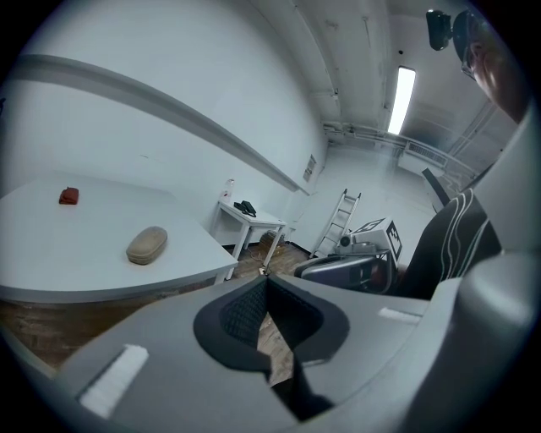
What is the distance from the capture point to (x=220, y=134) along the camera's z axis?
110.6cm

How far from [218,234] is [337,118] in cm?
300.4

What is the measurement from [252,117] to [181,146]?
76.8 centimetres

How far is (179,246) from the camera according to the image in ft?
1.260

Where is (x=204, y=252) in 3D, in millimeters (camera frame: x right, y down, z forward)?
(-236, 133, 420)

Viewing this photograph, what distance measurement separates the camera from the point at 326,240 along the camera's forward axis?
8.993ft

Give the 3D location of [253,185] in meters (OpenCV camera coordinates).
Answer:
(-0.230, -0.414, 1.725)

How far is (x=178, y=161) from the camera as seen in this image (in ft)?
3.053

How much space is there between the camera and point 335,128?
7.557 ft

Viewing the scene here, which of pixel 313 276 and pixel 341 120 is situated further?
pixel 341 120

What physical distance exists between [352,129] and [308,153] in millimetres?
949

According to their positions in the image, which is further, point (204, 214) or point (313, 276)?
point (204, 214)

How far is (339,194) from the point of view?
276.8 centimetres

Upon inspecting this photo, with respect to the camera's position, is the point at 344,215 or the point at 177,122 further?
the point at 344,215

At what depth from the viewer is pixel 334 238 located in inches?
105.20

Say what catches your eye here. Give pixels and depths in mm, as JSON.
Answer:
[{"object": "ladder", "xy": [338, 222], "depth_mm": 2689}]

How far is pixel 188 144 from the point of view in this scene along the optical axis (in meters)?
0.930

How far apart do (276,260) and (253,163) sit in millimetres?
1573
